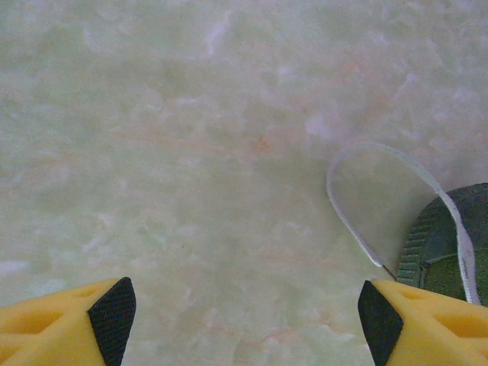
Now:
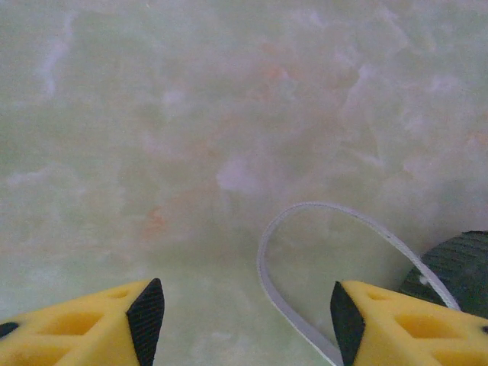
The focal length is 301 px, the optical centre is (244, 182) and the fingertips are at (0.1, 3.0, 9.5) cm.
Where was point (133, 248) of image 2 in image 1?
[246, 157]
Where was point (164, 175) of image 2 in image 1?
[272, 117]
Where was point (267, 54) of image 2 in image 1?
[347, 55]
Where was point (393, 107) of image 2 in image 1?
[427, 103]
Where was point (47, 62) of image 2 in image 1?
[211, 36]
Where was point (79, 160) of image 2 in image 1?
[221, 97]
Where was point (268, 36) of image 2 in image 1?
[350, 44]
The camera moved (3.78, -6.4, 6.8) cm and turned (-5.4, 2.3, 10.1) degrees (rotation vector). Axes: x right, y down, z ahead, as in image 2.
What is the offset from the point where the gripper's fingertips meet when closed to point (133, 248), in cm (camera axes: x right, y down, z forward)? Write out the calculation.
In image 1: (246, 157)
Lens distortion: small
Without the rotation = (246, 157) rotated by (5.4, -2.3, -10.1) degrees = (227, 129)
Shift in y = 129 − 248 = -119 px
Pixels from centre = 129 − 182 = -53 px
Depth = (focal length × move down − pixels from centre × move ahead) / shift = (301 × (-6.4) − (-53) × 6.8) / (-119) = (-1926.4 − (-360.4)) / (-119) = -1566 / (-119) = 13.2 cm
Right of the camera = (x − centre x) × depth / focal length = (133 − 244) × 13.2 / 301 = -4.9 cm
Down from the camera = (y − centre y) × depth / focal length = (248 − 182) × 13.2 / 301 = 2.9 cm
Offset = (right, down, depth) − fingertips = (-4.9, 2.9, 13.2) − (0.1, 3.0, 9.5) = (-5.0, -0.1, 3.7) cm
If I closed now, would that point be between the fingertips? no
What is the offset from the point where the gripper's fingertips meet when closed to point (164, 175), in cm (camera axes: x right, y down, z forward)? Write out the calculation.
In image 1: (272, 117)
Lens distortion: small
Without the rotation = (272, 117) rotated by (5.4, -2.3, -10.1) degrees = (246, 84)
Shift in y = 84 − 175 = -91 px
Pixels from centre = 84 − 182 = -98 px
Depth = (focal length × move down − pixels from centre × move ahead) / shift = (301 × (-6.4) − (-98) × 6.8) / (-91) = (-1926.4 − (-666.4)) / (-91) = -1260 / (-91) = 13.8 cm
Right of the camera = (x − centre x) × depth / focal length = (164 − 244) × 13.8 / 301 = -3.7 cm
Down from the camera = (y − centre y) × depth / focal length = (175 − 182) × 13.8 / 301 = -0.3 cm
Offset = (right, down, depth) − fingertips = (-3.7, -0.3, 13.8) − (0.1, 3.0, 9.5) = (-3.8, -3.3, 4.3) cm
If I closed now, would that point be between the fingertips? no
